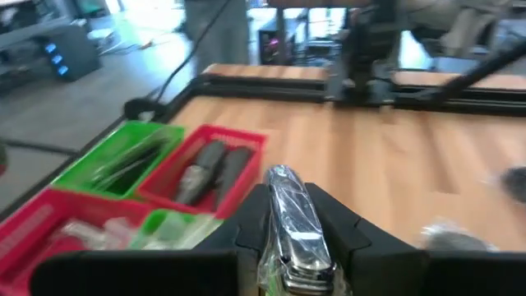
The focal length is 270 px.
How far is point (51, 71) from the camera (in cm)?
334.1
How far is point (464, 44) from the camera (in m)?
1.70
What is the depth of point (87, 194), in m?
0.31
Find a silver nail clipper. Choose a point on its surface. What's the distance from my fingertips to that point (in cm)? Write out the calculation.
Where the fingertips would meet: at (289, 197), depth ≈ 11.0 cm
Silver nail clipper: at (306, 262), depth ≈ 6.5 cm
Ahead = object depth - fingertip depth = 6.5 - 11.0 = -4.5 cm
Right of the fingertips ≈ 0.0 cm
Down from the fingertips ≈ 0.9 cm
Distance = √(ahead² + right² + down²) = √((-4.5)² + 0.0² + 0.9²) = 4.6 cm
